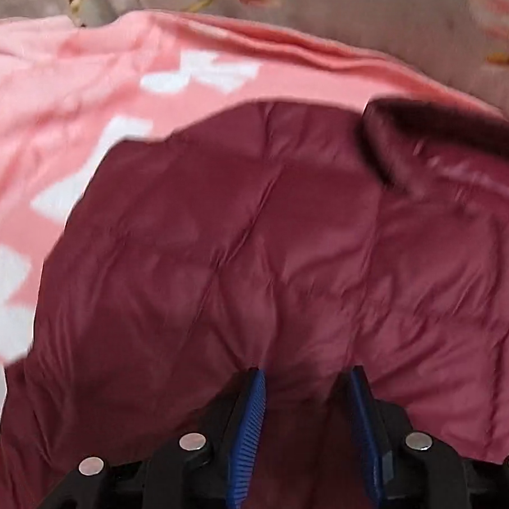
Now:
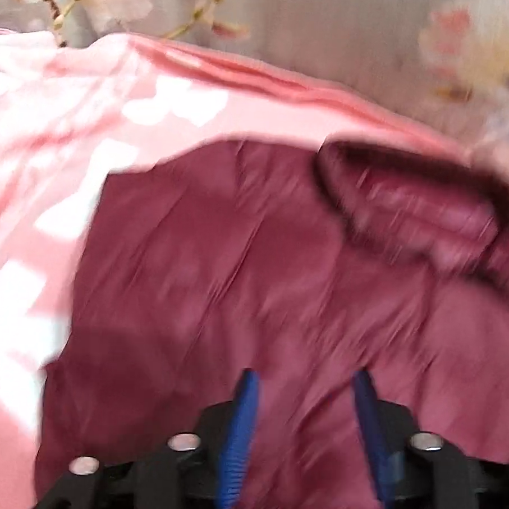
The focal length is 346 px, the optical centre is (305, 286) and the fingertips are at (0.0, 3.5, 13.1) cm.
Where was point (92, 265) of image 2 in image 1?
[74, 238]
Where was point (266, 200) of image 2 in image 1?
[296, 160]
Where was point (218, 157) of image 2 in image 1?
[244, 121]
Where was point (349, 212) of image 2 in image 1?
[403, 181]
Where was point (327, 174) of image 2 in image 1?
[374, 137]
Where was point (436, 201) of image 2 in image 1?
[505, 172]
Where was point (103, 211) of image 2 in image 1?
[95, 181]
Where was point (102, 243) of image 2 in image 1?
[84, 216]
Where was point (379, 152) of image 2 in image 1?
[436, 111]
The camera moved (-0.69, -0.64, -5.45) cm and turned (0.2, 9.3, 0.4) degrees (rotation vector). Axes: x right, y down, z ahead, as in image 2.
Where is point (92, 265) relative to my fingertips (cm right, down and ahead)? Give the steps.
Match in image 1: (74, 238)
Lens distortion: too large to triangulate
Depth by eye ≈ 16.4 cm
Right of the camera ≈ -11.7 cm
Down from the camera ≈ -1.2 cm
Offset = (right, down, depth) - fingertips = (-11.7, -1.2, 16.4) - (0.0, 3.5, 13.1) = (-11.7, -4.7, 3.3) cm
Between the fingers? no
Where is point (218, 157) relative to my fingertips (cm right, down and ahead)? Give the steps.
Match in image 1: (244, 121)
Lens distortion: too large to triangulate
Depth by eye ≈ 25.1 cm
Right of the camera ≈ -6.8 cm
Down from the camera ≈ -10.0 cm
Offset = (right, down, depth) - fingertips = (-6.8, -10.0, 25.1) - (0.0, 3.5, 13.1) = (-6.8, -13.5, 12.0) cm
Between the fingers? no
